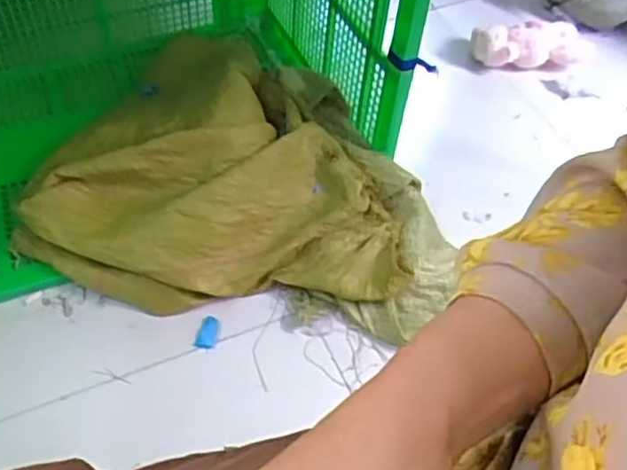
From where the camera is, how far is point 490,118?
4.362 ft

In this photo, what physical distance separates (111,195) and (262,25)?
1.883 feet

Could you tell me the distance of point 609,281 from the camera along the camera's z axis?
0.333m

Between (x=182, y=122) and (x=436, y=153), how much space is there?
49.5cm

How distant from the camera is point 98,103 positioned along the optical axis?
4.345 ft

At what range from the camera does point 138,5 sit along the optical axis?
1330 millimetres

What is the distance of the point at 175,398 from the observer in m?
0.960

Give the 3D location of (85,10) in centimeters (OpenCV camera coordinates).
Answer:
(-45.9, -45.3, 127.8)

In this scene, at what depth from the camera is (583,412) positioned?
26.1 cm

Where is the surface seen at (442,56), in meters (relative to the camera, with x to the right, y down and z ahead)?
(0.271, -0.379, 1.420)

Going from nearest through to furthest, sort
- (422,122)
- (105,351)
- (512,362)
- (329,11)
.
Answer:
1. (512,362)
2. (105,351)
3. (329,11)
4. (422,122)

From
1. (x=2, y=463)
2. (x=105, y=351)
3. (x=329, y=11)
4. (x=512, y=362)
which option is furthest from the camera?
(x=329, y=11)

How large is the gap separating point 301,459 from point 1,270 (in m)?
0.930

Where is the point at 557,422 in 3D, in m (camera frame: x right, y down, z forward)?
(0.094, 0.073, 0.274)

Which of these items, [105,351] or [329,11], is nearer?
[105,351]

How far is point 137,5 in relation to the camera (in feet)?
4.354

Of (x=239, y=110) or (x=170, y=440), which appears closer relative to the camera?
(x=170, y=440)

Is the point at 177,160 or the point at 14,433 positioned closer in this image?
the point at 14,433

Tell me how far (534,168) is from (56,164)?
864 mm

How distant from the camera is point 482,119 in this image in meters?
1.324

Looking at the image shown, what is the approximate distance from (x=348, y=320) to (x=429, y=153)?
0.394 metres

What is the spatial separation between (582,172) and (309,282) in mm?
679

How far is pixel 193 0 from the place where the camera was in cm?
137.6
